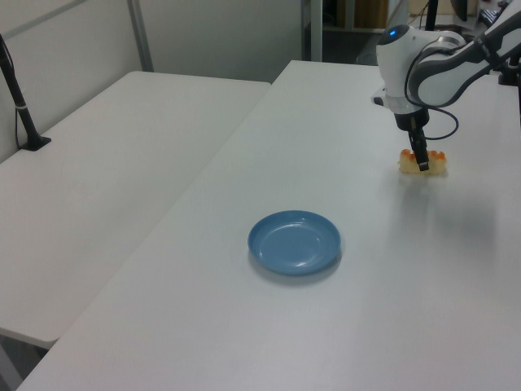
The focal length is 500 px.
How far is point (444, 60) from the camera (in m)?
0.938
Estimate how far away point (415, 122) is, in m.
1.133
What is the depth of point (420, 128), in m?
1.143
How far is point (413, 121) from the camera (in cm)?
113.1
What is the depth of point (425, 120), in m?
1.138
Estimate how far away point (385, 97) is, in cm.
112.9
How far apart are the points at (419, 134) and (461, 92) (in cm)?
20.8
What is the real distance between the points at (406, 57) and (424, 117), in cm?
16.8
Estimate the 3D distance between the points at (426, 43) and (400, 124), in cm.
20.3
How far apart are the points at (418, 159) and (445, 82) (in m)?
0.255
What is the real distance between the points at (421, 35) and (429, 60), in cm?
8.2
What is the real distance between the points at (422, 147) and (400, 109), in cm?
10.2
